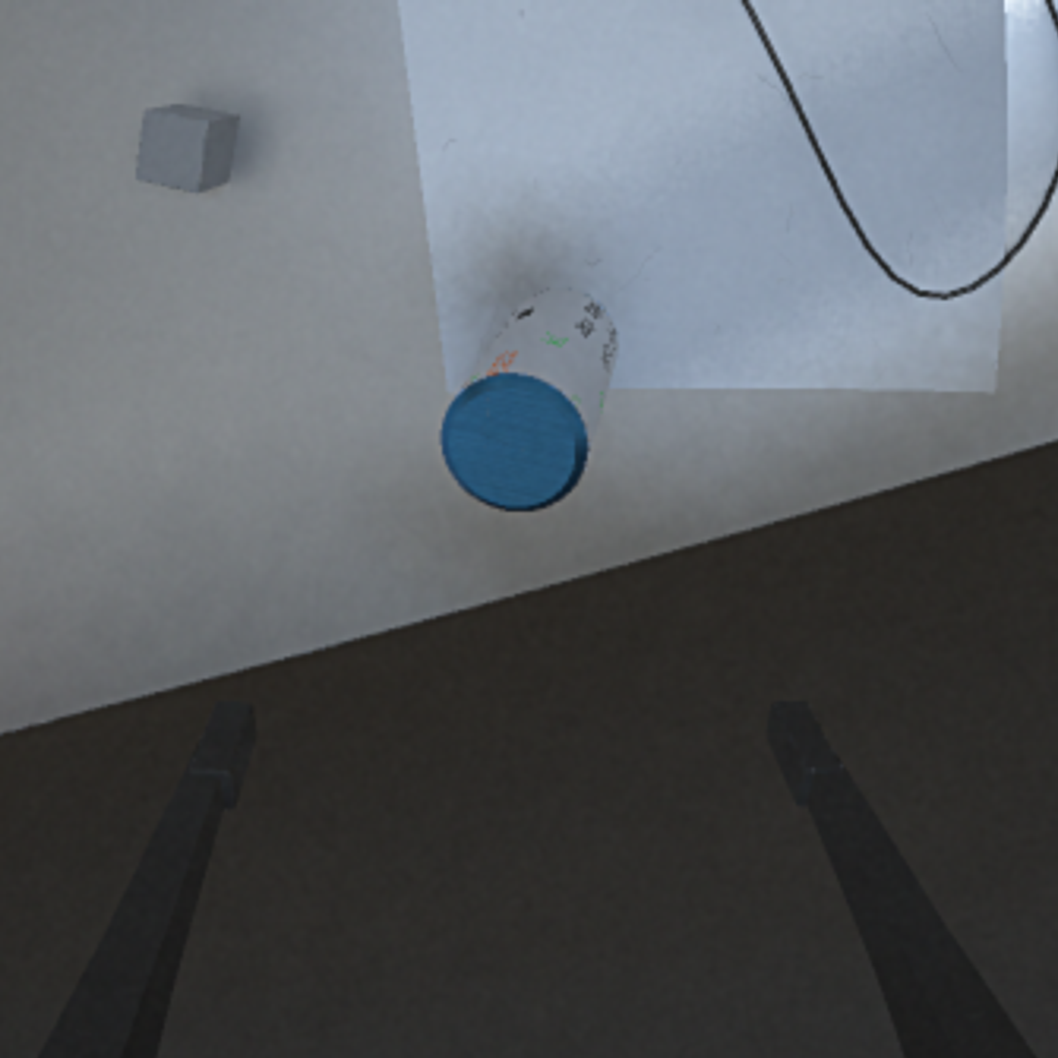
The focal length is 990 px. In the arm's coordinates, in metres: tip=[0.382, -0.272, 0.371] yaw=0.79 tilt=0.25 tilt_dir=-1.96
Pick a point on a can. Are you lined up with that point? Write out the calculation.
Can: at (532, 402)
Spot straight below the gripper: (638, 290)
Error right in the image ≈ -0.027 m
Error up in the image ≈ -0.010 m
Image right, in the arm's axes = (cos(yaw), sin(yaw)) = (cos(0.79), sin(0.79)) = (0.704, 0.710)
Image up, in the arm's axes = (-sin(yaw), cos(yaw)) = (-0.710, 0.704)
Move = error right · image right + error up · image up = -0.027 · (0.704, 0.710) + (-0.010) · (-0.710, 0.704) = (-0.012, -0.026) m
Target = tip + move = (0.382, -0.272) + (-0.012, -0.026) = (0.370, -0.298) m
Length of the move = √((-0.012)² + (-0.026)²) = 0.029 m
Lined up (within 0.02 m)? 0.029 ≥ 0.02, so no
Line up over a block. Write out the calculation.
Block: at (187, 146)
Spot straight below the gripper: (638, 290)
Error right in the image ≈ -0.203 m
Error up in the image ≈ 0.066 m
Image right, in the arm's axes = (cos(yaw), sin(yaw)) = (cos(0.79), sin(0.79)) = (0.704, 0.710)
Image up, in the arm's axes = (-sin(yaw), cos(yaw)) = (-0.710, 0.704)
Move = error right · image right + error up · image up = -0.203 · (0.704, 0.710) + 0.066 · (-0.710, 0.704) = (-0.190, -0.098) m
Target = tip + move = (0.382, -0.272) + (-0.190, -0.098) = (0.192, -0.370) m
Length of the move = √((-0.190)² + (-0.098)²) = 0.214 m
Lined up before moving (within 0.02 m)? 0.214 ≥ 0.02, so no
